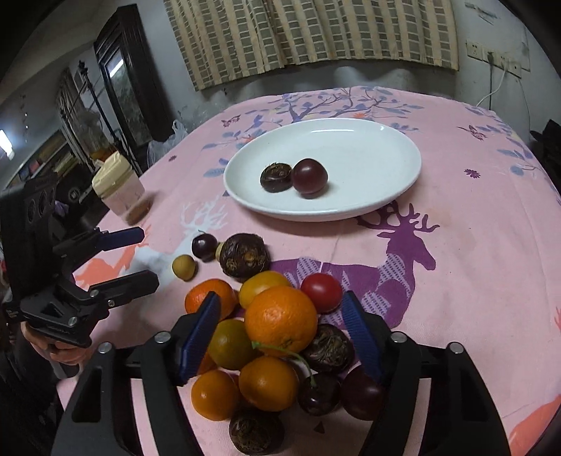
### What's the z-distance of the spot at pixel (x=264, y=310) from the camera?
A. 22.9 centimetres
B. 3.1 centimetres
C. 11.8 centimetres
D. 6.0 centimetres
C.

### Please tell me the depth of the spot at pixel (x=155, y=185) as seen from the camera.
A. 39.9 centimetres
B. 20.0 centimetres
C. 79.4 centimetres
A.

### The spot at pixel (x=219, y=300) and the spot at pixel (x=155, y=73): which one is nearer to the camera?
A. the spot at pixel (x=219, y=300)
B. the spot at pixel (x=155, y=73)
A.

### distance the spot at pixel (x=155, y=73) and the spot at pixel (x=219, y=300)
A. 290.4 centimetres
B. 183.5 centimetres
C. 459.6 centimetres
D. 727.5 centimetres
B.

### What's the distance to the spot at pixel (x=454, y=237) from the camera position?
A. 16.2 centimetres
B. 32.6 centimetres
A.

